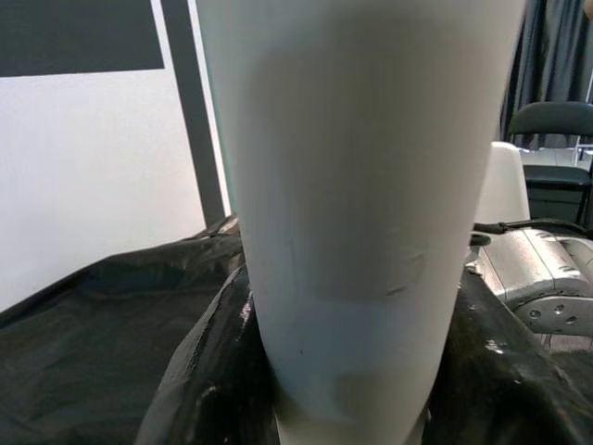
What is the distance between the camera and the point at 283,364, in cm? Number only. -> 6.1
What's the distance between the point at 18,291 and the point at 29,384, in cm? Number only. -> 17.9
Along the viewing direction, how far away is the point at 18,291, in cm? Number only. -> 51.8
In this picture, how far from the camera is the point at 29,384, in cm? Number only. -> 39.4
Measure the straight-line distance from the point at 316,413 to the point at 573,278. (in cm) Number only. -> 18.9
Tell me whether the point at 337,413 is closer to the camera than the point at 519,257. -> Yes
The point at 316,413 — depth, in cm? Number only. -> 6.2
So how far is the point at 337,413 from the point at 283,364, in cm? Number only. -> 1.2
